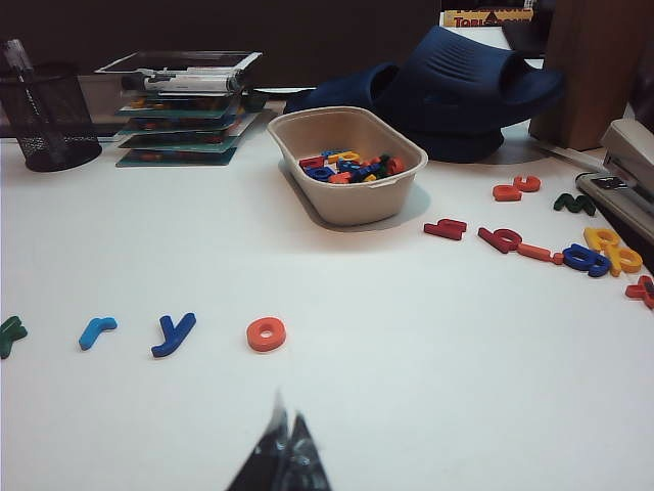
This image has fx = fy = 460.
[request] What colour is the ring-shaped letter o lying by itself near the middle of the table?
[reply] Orange-red
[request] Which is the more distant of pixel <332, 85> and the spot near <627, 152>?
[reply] pixel <332, 85>
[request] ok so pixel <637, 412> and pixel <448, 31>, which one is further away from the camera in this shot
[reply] pixel <448, 31>
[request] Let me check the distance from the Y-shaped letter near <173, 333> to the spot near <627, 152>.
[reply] roughly 37.6 cm
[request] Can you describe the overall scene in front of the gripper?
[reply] A white tabletop has colourful plastic letters spread across it, with more letters in a beige tub. Behind them are a pen holder, a stack of flat items and dark blue rubber footwear. The dark tip of a gripper shows at the bottom.
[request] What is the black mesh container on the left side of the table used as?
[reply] A pen holder
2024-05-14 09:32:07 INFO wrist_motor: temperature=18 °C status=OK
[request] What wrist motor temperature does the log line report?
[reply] The log line reports a wrist motor temperature of 18 °C.
